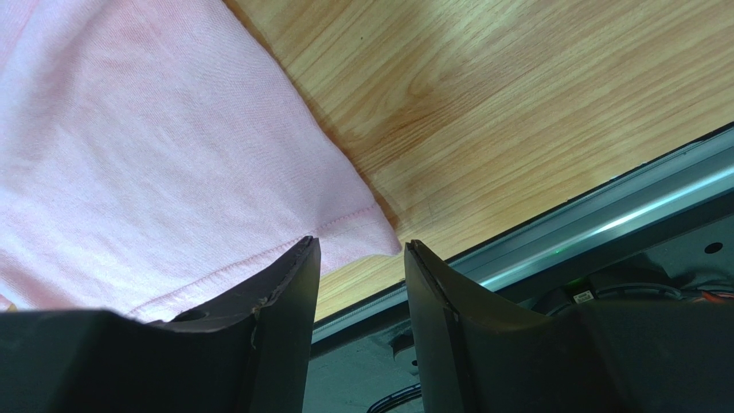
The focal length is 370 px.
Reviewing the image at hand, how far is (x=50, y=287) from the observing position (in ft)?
0.616

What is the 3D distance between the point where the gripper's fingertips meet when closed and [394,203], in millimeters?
22

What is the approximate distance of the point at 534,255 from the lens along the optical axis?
16.6 cm

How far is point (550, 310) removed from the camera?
0.161 meters

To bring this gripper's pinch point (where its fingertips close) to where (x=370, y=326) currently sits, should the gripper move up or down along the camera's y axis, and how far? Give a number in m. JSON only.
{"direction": "down", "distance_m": 0.049}

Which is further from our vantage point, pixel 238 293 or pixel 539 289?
pixel 539 289

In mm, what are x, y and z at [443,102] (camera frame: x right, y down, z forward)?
(28, -35, 125)

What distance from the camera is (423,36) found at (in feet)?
0.371

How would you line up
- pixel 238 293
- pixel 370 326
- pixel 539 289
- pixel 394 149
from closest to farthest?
pixel 238 293 < pixel 394 149 < pixel 539 289 < pixel 370 326

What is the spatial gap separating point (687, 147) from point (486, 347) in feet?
0.460

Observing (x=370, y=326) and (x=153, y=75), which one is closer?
(x=153, y=75)

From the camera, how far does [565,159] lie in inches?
5.39

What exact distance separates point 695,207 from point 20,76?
0.251 meters

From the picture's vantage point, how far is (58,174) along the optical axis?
147mm

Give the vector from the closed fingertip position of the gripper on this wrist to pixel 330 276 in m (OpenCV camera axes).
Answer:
(-0.015, 0.017, 0.028)

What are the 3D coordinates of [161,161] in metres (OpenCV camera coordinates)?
(-0.077, -0.017, 0.142)

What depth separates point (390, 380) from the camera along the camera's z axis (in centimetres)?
22.7

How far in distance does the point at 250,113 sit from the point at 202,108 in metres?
0.017

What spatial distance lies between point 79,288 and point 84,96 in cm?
11.2

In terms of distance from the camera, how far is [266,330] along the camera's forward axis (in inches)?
2.95

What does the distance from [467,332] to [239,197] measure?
11.5 centimetres

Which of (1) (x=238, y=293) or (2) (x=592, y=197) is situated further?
(2) (x=592, y=197)

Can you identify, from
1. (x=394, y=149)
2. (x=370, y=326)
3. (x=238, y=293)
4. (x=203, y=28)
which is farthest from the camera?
(x=370, y=326)

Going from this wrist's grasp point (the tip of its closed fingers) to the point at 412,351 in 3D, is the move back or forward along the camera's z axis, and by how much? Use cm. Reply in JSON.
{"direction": "forward", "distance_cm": 5.1}

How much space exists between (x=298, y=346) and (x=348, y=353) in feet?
0.375

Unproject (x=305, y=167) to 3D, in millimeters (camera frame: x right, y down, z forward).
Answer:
(-22, -15, 141)

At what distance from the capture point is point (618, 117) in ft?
0.415
